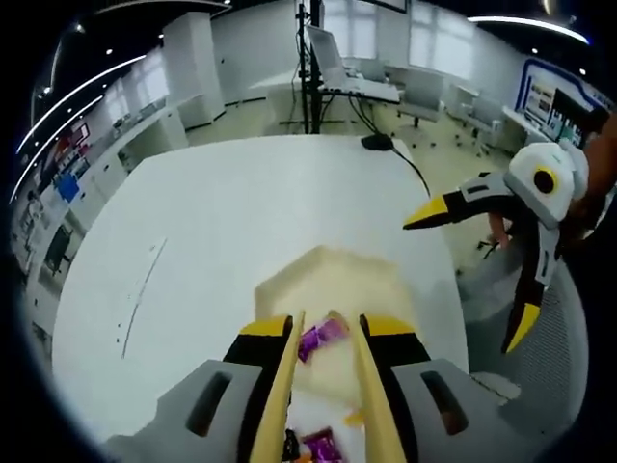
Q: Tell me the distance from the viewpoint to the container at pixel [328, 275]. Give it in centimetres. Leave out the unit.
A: 29.3
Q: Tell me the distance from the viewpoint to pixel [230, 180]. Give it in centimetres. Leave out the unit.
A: 47.0
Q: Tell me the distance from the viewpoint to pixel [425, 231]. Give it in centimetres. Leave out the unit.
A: 34.6
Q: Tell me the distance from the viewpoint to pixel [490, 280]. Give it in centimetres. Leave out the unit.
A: 23.0
